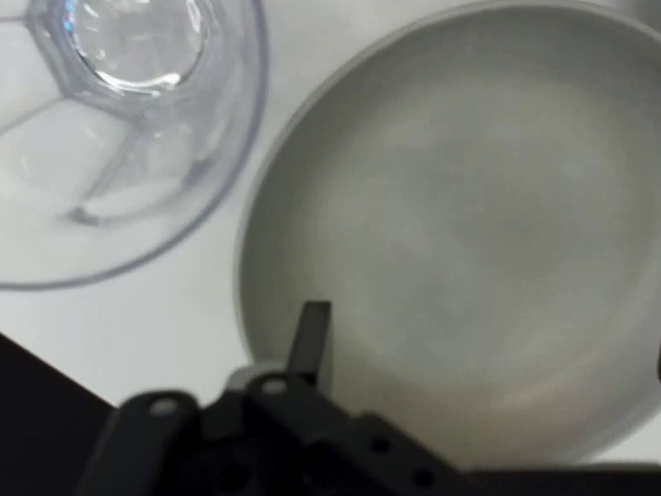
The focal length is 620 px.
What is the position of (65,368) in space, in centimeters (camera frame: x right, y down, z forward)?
(-12.5, 5.7, 30.7)

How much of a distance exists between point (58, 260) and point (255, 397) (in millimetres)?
205

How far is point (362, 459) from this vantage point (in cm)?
8.7

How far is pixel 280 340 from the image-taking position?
0.867 feet

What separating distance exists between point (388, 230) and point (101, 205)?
0.126 metres

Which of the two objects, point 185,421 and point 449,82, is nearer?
point 185,421

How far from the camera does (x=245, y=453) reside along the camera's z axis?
114mm

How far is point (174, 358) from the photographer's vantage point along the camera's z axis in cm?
30.8

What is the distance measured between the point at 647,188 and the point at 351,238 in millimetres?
135

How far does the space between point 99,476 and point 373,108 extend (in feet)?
0.636

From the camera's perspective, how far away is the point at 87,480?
9.3 cm

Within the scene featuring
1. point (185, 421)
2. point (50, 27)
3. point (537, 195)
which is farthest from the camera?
point (537, 195)

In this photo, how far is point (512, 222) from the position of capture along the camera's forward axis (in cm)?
29.1

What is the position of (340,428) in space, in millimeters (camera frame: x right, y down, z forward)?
(2, 28, 95)

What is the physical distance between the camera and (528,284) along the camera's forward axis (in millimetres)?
301

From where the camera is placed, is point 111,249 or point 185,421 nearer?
point 185,421

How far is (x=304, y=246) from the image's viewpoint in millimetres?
273

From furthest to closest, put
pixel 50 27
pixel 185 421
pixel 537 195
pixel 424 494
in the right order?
1. pixel 537 195
2. pixel 50 27
3. pixel 185 421
4. pixel 424 494

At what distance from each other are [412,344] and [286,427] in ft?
0.686

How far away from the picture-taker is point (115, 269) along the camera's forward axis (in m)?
0.289

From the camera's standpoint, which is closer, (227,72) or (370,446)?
(370,446)

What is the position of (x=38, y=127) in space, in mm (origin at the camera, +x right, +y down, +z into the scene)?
(-119, -49, 267)

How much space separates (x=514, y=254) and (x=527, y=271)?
0.038 ft
